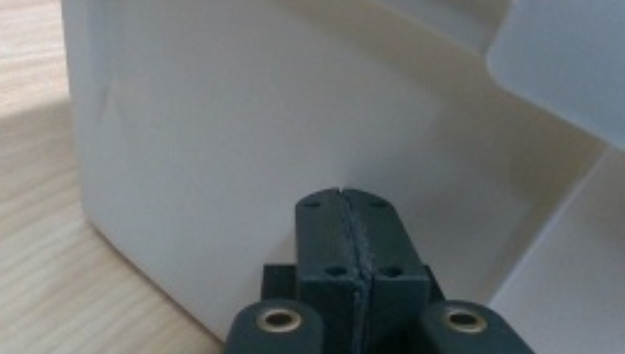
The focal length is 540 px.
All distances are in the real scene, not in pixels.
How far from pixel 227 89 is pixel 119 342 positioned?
0.09 m

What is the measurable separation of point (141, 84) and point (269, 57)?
0.160ft

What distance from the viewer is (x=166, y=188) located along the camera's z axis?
0.493 ft

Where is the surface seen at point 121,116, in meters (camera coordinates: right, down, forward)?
(-0.054, -0.017, 0.149)

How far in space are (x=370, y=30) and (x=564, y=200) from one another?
0.127ft

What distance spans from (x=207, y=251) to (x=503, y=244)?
3.50 inches

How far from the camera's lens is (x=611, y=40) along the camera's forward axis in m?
0.06

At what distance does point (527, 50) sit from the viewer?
0.226 feet

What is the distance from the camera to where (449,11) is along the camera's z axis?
0.08 meters

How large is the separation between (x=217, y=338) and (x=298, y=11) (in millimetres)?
112

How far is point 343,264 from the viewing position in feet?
0.26

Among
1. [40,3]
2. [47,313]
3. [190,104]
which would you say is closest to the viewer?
[190,104]

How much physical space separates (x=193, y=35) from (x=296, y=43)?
1.05 inches

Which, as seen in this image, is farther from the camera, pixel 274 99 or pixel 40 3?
pixel 40 3

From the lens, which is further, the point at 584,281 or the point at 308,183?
the point at 308,183

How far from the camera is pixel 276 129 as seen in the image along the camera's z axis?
0.10 m

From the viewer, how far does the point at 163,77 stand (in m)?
0.12

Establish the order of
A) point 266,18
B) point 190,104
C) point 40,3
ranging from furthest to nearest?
point 40,3 > point 190,104 > point 266,18

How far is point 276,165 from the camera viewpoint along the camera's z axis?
0.366ft

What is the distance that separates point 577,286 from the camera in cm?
8.2

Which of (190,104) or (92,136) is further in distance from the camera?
(92,136)

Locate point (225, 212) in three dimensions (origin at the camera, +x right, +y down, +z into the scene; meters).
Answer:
(-0.022, 0.009, 0.135)

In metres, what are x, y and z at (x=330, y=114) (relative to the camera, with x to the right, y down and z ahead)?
(0.003, -0.011, 0.096)
